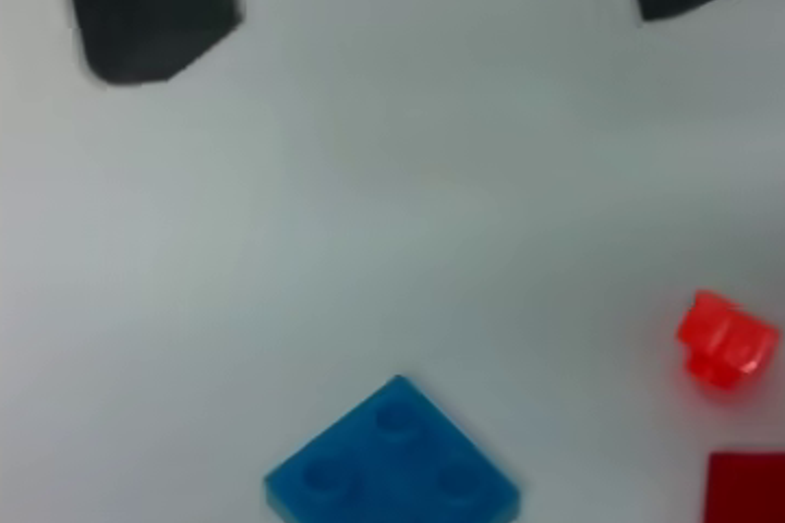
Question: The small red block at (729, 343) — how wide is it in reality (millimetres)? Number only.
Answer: 16

